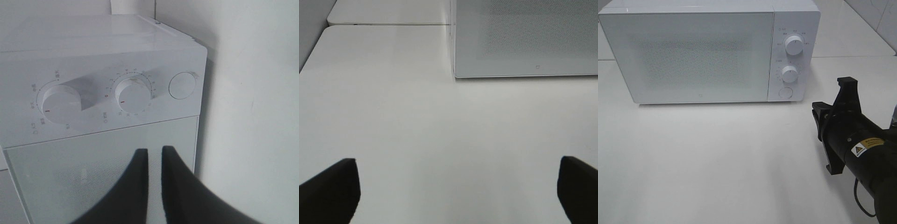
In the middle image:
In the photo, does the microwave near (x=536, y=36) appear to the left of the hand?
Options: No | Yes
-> No
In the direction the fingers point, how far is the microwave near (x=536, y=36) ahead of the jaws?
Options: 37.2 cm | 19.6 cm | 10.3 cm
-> 37.2 cm
